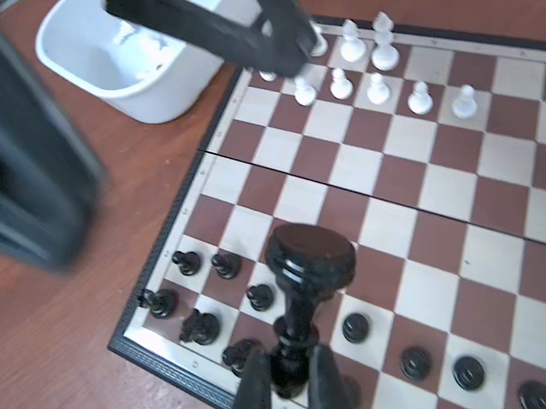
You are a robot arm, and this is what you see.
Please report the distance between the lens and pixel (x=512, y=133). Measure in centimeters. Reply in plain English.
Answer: Maybe 27.4 cm.
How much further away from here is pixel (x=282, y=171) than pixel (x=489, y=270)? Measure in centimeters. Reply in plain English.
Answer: About 6.1 cm further away.
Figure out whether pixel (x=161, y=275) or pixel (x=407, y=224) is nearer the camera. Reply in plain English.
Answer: Pixel (x=407, y=224) is nearer.
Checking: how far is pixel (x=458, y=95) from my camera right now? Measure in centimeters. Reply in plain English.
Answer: It's 29.0 cm away.
